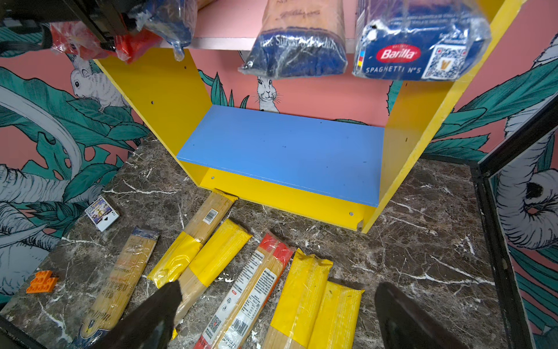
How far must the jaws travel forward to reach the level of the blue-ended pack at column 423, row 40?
Approx. 3.2 in.
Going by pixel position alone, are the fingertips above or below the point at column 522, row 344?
Above.
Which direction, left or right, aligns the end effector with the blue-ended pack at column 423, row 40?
Right.
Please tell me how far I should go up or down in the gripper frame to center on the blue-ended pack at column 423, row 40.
4.2 in up.
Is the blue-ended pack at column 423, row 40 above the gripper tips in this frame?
Yes.
